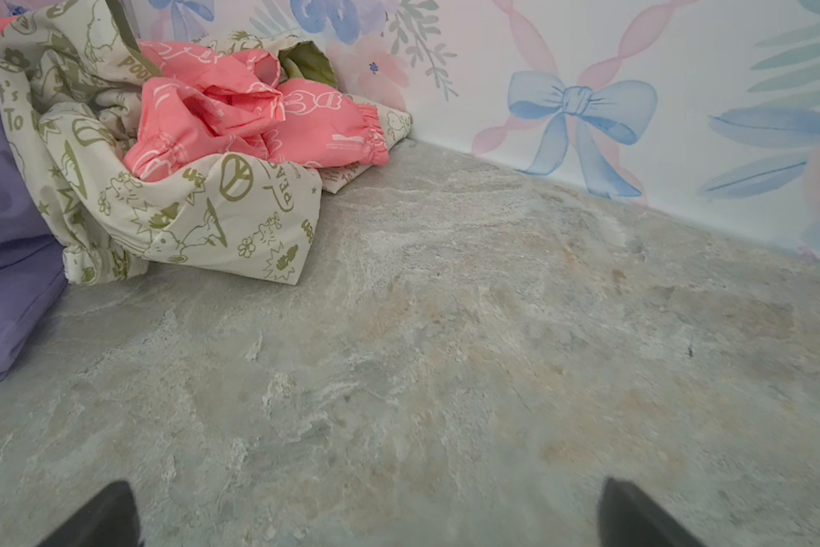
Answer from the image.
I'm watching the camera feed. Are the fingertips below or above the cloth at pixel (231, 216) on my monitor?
below
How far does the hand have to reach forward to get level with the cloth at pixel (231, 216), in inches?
10.4 in
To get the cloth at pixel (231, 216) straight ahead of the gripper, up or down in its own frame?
down
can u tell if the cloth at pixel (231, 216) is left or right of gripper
left
